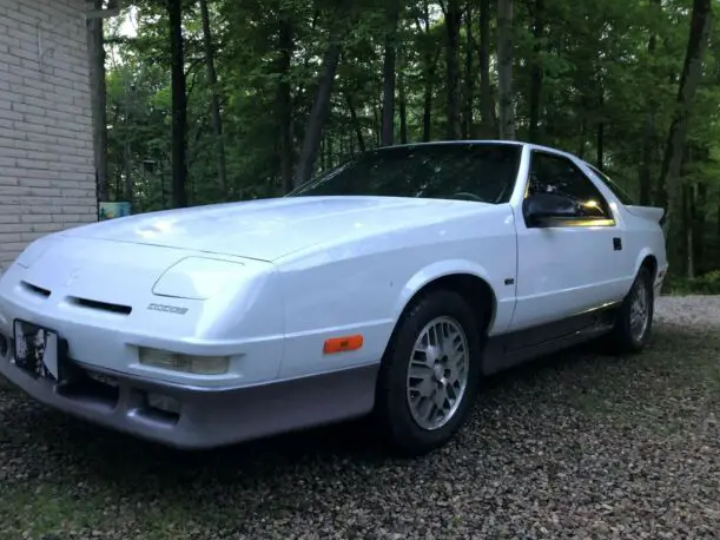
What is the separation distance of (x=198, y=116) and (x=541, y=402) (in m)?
26.2

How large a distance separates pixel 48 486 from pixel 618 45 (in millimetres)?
13357

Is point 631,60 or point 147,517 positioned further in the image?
point 631,60

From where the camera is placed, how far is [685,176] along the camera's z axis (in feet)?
57.9

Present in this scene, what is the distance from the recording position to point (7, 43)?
484 centimetres

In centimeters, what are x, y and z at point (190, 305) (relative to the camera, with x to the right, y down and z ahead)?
(-58, 12, 221)

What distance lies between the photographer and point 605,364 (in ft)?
15.7

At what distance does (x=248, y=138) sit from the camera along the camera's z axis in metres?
18.2

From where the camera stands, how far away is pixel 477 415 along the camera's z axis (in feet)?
11.7

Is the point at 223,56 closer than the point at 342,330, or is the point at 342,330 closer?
the point at 342,330

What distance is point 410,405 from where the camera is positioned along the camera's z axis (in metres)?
2.85

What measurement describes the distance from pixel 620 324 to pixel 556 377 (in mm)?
847

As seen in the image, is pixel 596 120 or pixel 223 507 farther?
pixel 596 120

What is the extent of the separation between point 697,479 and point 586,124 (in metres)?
13.6

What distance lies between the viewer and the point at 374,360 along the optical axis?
2.63 meters

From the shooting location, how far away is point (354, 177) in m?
4.17

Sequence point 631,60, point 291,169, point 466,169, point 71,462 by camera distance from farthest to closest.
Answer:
point 291,169 → point 631,60 → point 466,169 → point 71,462

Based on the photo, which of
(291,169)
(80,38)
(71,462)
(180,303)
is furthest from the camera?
(291,169)

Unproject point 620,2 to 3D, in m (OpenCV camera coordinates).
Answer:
(4.59, -4.70, 11.33)

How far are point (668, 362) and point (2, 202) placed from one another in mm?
5147

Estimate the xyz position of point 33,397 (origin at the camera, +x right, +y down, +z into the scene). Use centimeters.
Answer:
(-132, 52, 261)

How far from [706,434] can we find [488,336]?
1262 mm

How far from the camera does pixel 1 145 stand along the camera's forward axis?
4.79 metres
